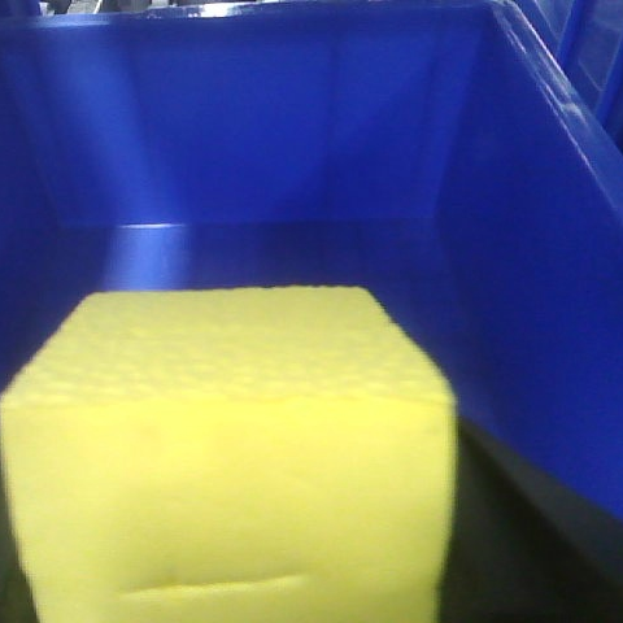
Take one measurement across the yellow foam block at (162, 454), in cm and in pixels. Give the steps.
Real size ≈ 5.5 cm
Endpoints: (0, 454), (454, 454)
Apparent size = 454 - 0 = 454 px
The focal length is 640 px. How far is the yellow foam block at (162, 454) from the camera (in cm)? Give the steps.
Depth = focal length · real size / apparent size = 640 · 5.5 / 454 = 7.8 cm
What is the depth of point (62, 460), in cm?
7.6
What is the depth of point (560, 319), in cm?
31.3
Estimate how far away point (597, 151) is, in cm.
29.7
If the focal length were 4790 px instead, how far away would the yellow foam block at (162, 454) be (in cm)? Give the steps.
Depth = focal length · real size / apparent size = 4790 · 5.5 / 454 = 58.0 cm
